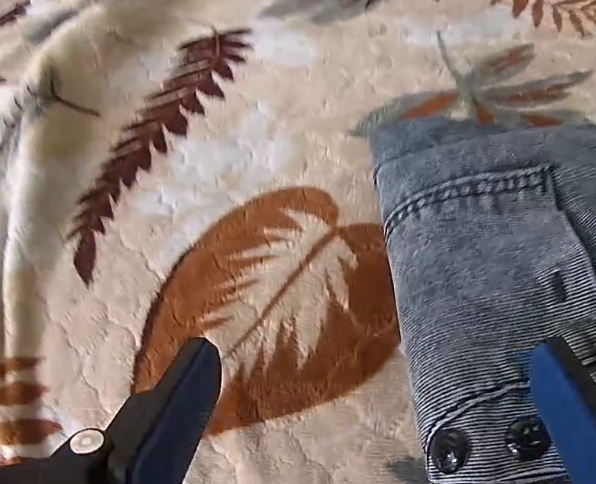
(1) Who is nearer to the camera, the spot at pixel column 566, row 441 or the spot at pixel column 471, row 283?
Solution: spot at pixel column 566, row 441
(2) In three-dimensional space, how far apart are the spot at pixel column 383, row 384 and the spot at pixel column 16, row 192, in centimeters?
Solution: 23.6
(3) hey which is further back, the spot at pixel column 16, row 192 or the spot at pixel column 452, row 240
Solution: spot at pixel column 16, row 192
